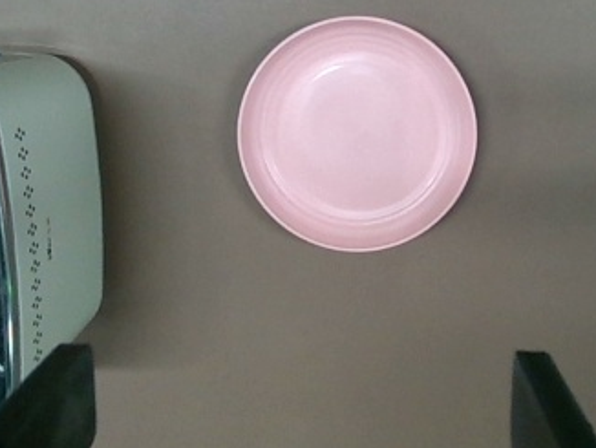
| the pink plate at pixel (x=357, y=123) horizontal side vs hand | right |
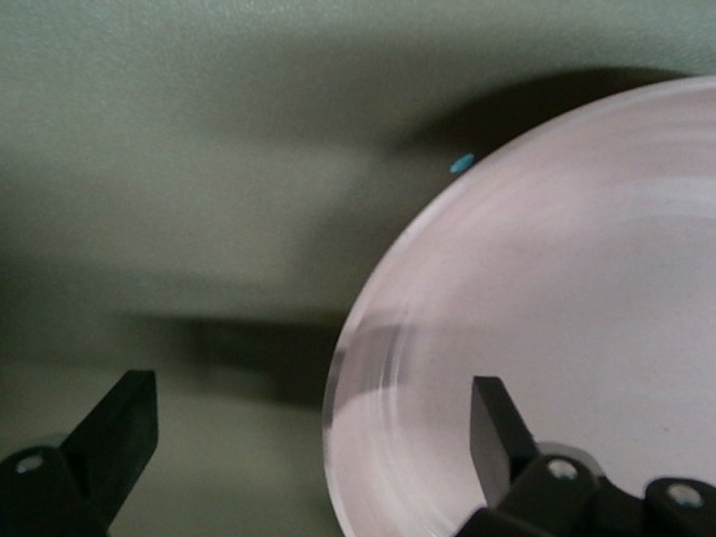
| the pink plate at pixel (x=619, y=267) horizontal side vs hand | right |
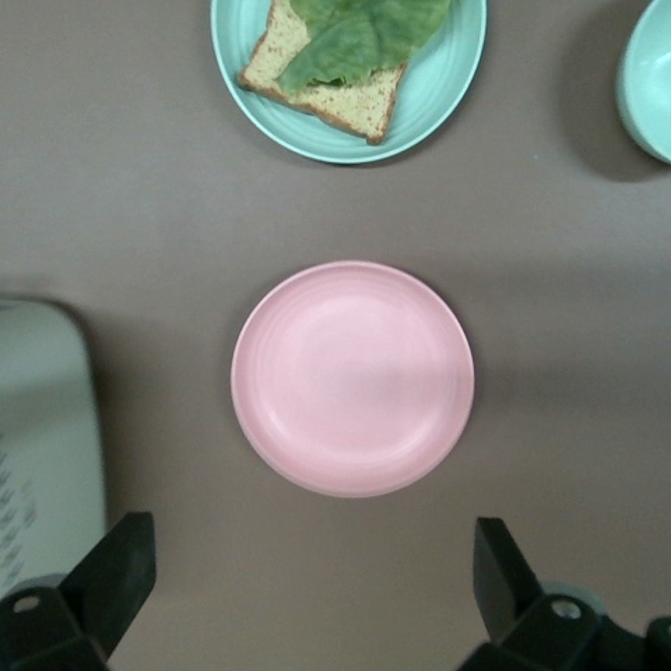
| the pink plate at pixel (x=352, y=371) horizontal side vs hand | right |
